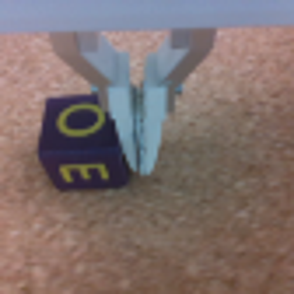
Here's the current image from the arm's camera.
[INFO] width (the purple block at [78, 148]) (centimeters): 3.4
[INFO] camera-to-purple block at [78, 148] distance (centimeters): 15.7
